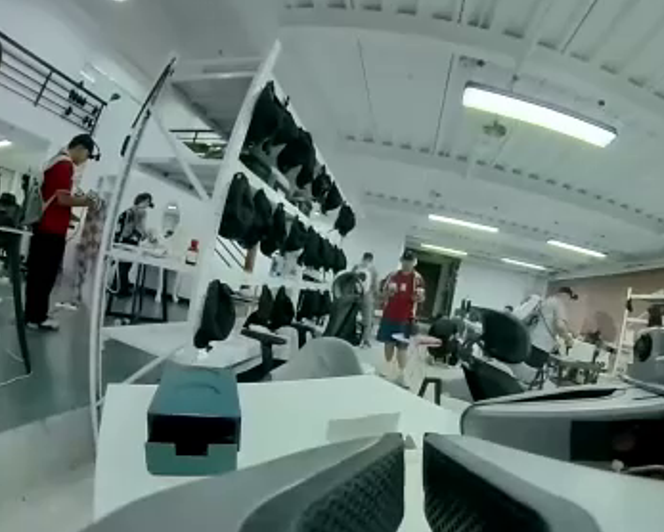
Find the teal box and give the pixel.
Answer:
<192, 420>
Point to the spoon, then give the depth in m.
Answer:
No spoon visible
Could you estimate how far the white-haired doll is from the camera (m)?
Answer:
White-haired doll not found
